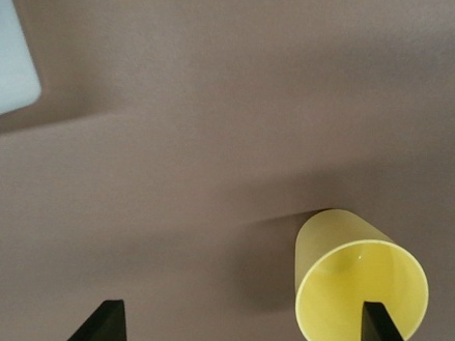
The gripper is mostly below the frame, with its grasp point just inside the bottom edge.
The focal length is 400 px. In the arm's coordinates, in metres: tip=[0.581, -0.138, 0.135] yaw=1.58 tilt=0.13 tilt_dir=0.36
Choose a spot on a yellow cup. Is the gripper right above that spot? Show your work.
Yellow cup: pixel (349, 264)
Spot straight below the gripper: (246, 218)
Gap right in the image ≈ 0.078 m
Gap up in the image ≈ -0.040 m
Image right, in the arm's axes = (cos(yaw), sin(yaw)) = (cos(1.58), sin(1.58)) = (-0.009, 1.000)
Image up, in the arm's axes = (-sin(yaw), cos(yaw)) = (-1.000, -0.009)
Move = gap right × image right + gap up × image up = 0.078 × (-0.009, 1.000) + (-0.040) × (-1.000, -0.009) = (0.039, 0.078) m
Target = tip + move = (0.581, -0.138) + (0.039, 0.078) = (0.620, -0.060) m
Length of the move = √(0.039² + 0.078²) = 0.087 m
Lined up (within 0.02 m)? 0.087 ≥ 0.02, so no
